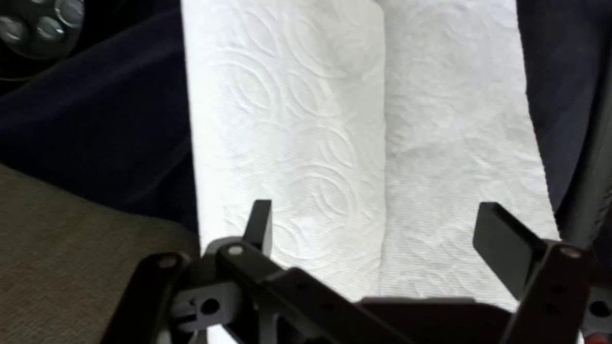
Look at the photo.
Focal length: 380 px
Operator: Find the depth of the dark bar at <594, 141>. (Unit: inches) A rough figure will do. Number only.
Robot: 10
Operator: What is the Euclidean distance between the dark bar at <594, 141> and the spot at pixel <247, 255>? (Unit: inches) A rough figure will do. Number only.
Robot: 10
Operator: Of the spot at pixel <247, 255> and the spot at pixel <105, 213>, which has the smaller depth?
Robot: spot at pixel <247, 255>
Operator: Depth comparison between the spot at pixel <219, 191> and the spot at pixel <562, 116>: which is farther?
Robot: spot at pixel <562, 116>
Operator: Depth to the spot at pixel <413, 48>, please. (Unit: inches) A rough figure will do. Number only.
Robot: 9
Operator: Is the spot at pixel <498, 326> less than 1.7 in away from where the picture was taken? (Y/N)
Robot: N
